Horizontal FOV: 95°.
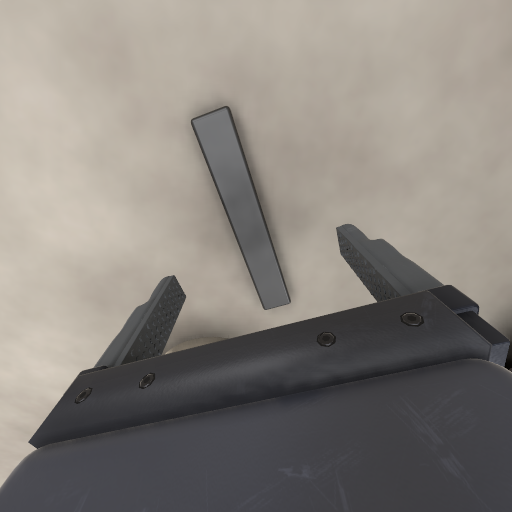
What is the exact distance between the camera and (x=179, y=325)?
260 mm

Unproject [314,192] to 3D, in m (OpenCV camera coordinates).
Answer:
(0.050, -0.054, 0.197)

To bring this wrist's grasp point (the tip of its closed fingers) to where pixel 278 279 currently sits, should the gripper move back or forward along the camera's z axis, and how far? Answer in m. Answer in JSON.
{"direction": "forward", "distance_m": 0.065}

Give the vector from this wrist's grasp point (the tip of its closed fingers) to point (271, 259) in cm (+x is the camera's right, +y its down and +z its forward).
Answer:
(1.4, -0.2, 5.5)

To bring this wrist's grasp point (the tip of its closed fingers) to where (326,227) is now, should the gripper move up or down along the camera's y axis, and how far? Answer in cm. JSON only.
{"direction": "up", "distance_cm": 3.2}

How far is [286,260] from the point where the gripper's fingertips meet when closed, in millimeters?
76

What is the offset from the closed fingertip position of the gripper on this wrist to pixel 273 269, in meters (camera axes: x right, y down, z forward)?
(0.016, 0.007, 0.060)

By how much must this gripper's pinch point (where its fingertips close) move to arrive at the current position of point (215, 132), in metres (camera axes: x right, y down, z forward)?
(-0.029, -0.094, 0.009)

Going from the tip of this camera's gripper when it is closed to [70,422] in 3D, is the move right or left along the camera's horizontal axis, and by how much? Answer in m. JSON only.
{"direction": "left", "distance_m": 0.048}

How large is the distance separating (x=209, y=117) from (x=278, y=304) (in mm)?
172

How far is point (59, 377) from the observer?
0.967 feet

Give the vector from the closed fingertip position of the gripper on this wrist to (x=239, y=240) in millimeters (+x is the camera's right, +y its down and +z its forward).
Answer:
(-14, -19, 46)

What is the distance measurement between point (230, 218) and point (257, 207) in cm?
2.4

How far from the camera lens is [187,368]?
64 mm

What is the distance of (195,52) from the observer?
15.4 cm

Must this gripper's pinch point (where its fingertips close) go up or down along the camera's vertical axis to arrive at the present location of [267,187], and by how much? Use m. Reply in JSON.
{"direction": "up", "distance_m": 0.063}

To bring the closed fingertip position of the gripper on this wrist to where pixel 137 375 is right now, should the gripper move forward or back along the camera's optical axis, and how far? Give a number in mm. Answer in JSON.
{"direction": "back", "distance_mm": 88}

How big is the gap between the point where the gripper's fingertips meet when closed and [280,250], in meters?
0.07

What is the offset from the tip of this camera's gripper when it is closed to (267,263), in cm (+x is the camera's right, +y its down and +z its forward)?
(1.1, 0.1, 5.7)

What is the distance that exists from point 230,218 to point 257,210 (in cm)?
2.4
